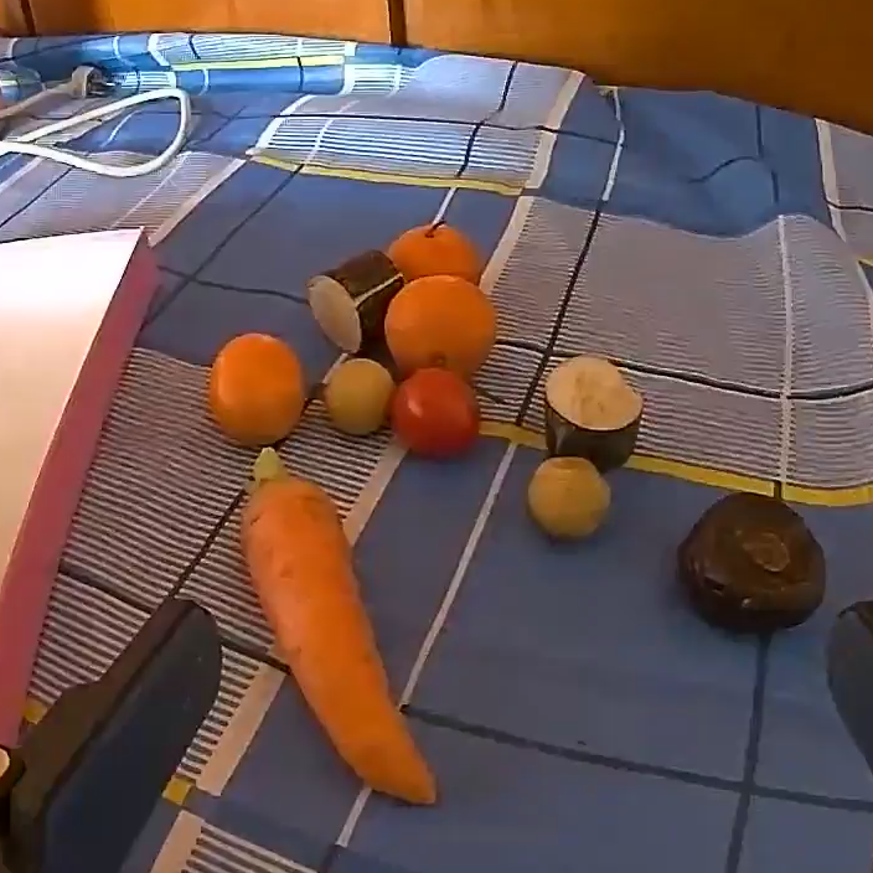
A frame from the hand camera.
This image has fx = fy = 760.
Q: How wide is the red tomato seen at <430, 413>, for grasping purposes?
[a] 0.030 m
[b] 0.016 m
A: [a] 0.030 m
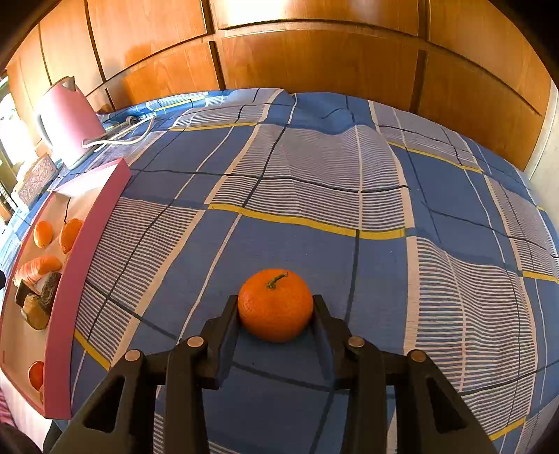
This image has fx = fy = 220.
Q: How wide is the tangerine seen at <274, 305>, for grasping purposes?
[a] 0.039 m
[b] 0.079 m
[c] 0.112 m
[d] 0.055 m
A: [a] 0.039 m
